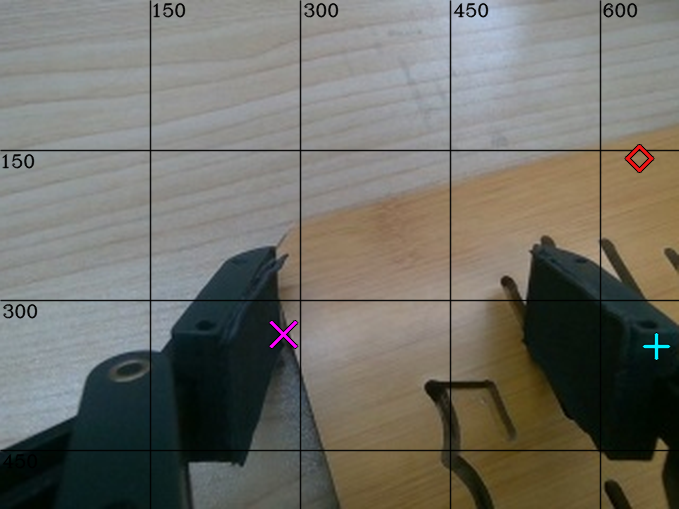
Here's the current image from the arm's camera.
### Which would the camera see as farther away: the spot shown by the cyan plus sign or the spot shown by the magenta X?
spot shown by the magenta X

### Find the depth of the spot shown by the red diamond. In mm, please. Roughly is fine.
135

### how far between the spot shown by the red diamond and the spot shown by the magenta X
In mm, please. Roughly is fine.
118

